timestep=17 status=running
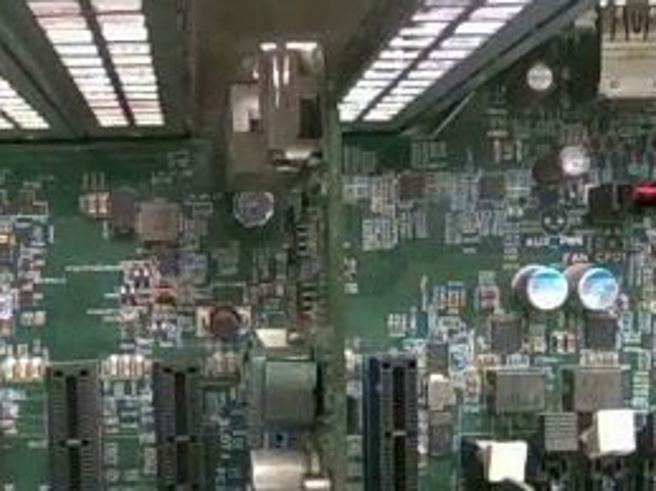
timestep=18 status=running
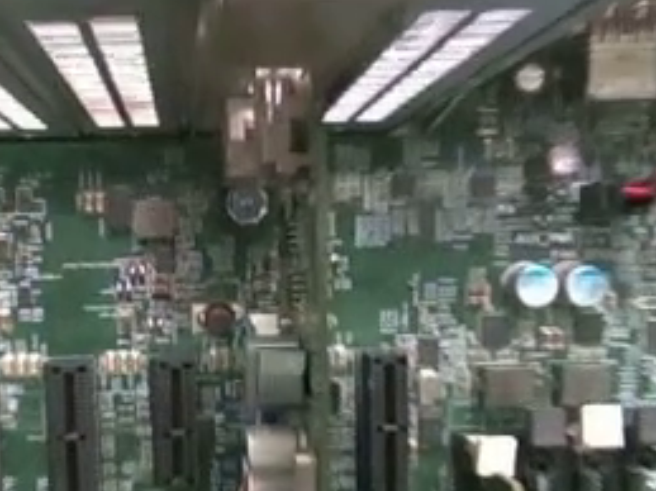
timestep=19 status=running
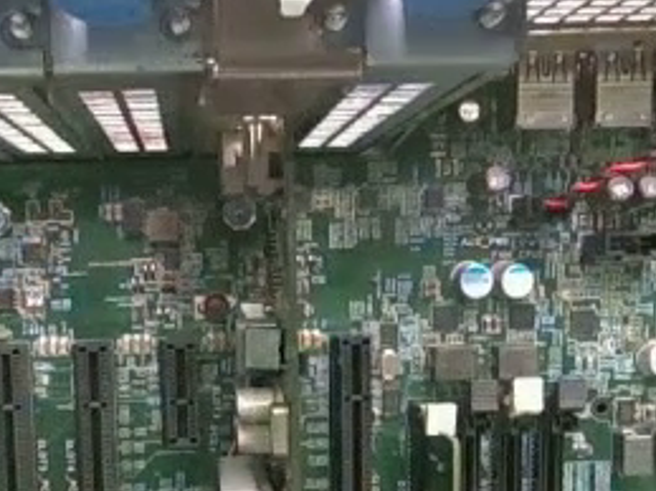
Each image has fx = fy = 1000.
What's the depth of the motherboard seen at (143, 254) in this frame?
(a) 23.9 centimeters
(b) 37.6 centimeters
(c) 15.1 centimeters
a
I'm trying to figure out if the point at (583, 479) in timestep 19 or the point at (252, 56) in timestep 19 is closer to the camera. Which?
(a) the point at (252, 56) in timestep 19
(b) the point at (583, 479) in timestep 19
a
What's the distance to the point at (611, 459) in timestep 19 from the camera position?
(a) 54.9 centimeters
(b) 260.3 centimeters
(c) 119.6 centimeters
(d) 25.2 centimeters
d
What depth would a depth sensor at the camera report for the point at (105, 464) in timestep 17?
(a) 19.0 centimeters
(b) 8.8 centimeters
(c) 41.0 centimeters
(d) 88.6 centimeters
a
